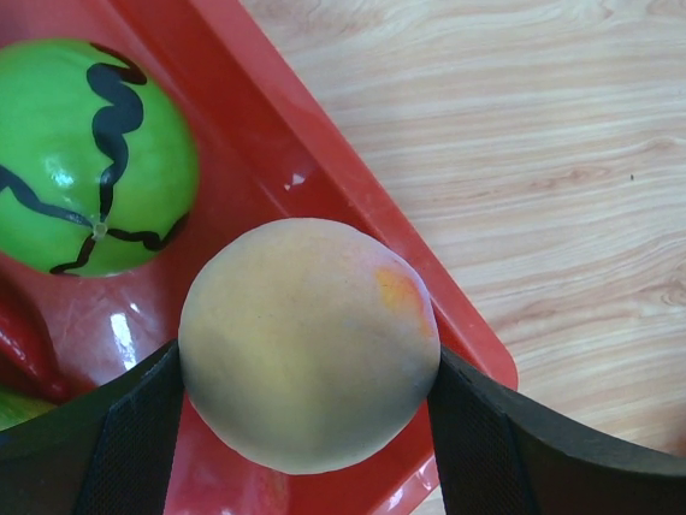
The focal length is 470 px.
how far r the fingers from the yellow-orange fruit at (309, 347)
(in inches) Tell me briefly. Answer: 1.4 in.
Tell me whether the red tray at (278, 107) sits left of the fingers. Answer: Yes.
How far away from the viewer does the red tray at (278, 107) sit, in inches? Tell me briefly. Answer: 6.2 in from the camera.
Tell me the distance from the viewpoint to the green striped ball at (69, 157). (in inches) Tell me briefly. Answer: Depth: 5.4 in.
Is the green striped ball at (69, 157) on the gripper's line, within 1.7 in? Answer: No.
